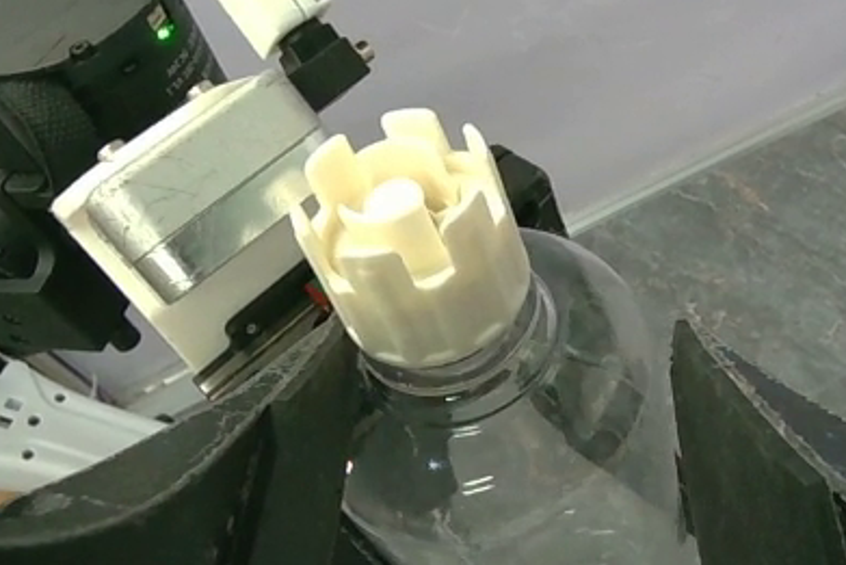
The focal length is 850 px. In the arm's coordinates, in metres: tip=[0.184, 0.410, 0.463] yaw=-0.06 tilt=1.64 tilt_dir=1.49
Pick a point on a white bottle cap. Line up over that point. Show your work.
White bottle cap: pixel (412, 245)
Where the gripper would land: (515, 342)
Error right in the picture: about -0.003 m
Error up in the picture: about -0.010 m, ignoring height (the point only appears above the landing spot because of the viewpoint)
Picture right, in the arm's axes = (cos(yaw), sin(yaw)) = (cos(-0.06), sin(-0.06)) = (0.998, -0.060)
Picture up, in the arm's axes = (-sin(yaw), cos(yaw)) = (0.060, 0.998)
Move = error right * picture right + error up * picture up = -0.003 * (0.998, -0.060) + (-0.010) * (0.060, 0.998) = (-0.004, -0.010) m
New position = tip + move = (0.184, 0.410) + (-0.004, -0.010) = (0.180, 0.400) m
Distance to move = sqrt((-0.004)^2 + (-0.010)^2) = 0.011 m
Already lined up (within 0.02 m)? 0.011 < 0.02, so yes
